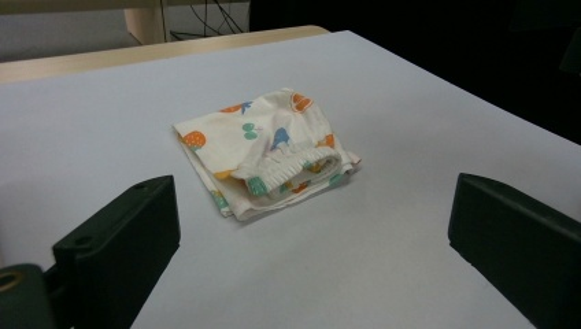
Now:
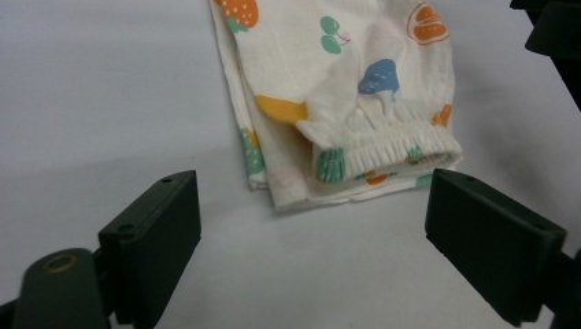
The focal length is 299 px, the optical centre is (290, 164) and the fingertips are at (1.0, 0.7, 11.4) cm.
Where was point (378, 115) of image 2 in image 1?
[280, 156]
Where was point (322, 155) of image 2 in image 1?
[249, 183]
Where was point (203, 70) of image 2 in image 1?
[185, 174]
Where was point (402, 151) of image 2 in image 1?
[298, 166]
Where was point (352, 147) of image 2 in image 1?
[267, 175]
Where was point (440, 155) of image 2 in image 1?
[330, 161]
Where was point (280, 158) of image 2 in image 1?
[232, 195]
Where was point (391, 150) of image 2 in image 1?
[291, 168]
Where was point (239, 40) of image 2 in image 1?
[198, 153]
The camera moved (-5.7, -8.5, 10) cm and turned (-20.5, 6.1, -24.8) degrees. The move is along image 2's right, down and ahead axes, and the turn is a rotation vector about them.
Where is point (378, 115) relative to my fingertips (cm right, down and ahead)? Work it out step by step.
Same point in image 1: (280, 156)
Lens distortion: small
Without the rotation = (280, 156) rotated by (20.5, -6.1, 24.8) degrees = (276, 35)
Parallax in x = 276 - 378 = -102 px
Pixels from centre = 276 - 290 = -14 px
Depth = (focal length * move right - pixels from centre * move ahead) / parallax = (299 * (-5.7) - (-14) * 10) / (-102) = (-1704.3 - (-140)) / (-102) = -1564.3 / (-102) = 15.3 cm
Right of the camera = (x - centre x) * depth / focal length = (378 - 290) * 15.3 / 299 = 4.5 cm
Down from the camera = (y - centre y) * depth / focal length = (115 - 164) * 15.3 / 299 = -2.5 cm
Offset = (right, down, depth) - fingertips = (4.5, -2.5, 15.3) - (1.0, 0.7, 11.4) = (3.5, -3.2, 3.9) cm
Between the fingers? no
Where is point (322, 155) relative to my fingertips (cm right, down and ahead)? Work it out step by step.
Same point in image 1: (249, 183)
Lens distortion: small
Without the rotation = (249, 183) rotated by (20.5, -6.1, 24.8) degrees = (233, 48)
Parallax in y = 48 - 155 = -107 px
Pixels from centre = 48 - 164 = -116 px
Depth = (focal length * move down - pixels from centre * move ahead) / parallax = (299 * (-8.5) - (-116) * 10) / (-107) = (-2541.5 - (-1160)) / (-107) = -1381.5 / (-107) = 12.9 cm
Right of the camera = (x - centre x) * depth / focal length = (322 - 290) * 12.9 / 299 = 1.4 cm
Down from the camera = (y - centre y) * depth / focal length = (155 - 164) * 12.9 / 299 = -0.4 cm
Offset = (right, down, depth) - fingertips = (1.4, -0.4, 12.9) - (1.0, 0.7, 11.4) = (0.4, -1.1, 1.5) cm
Between the fingers? no
